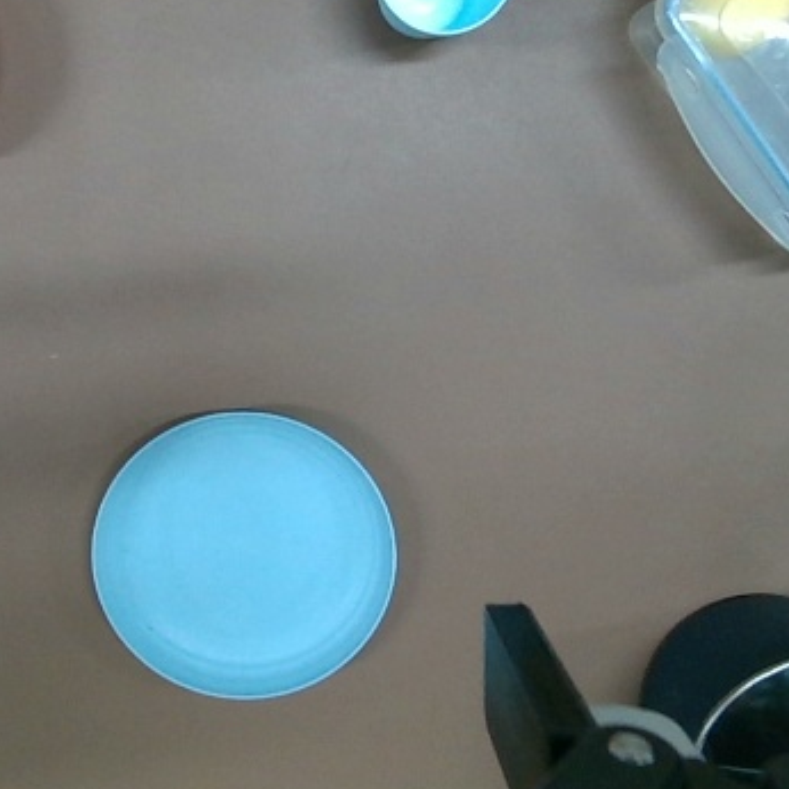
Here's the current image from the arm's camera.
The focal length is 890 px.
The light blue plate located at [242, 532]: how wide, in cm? 20.3
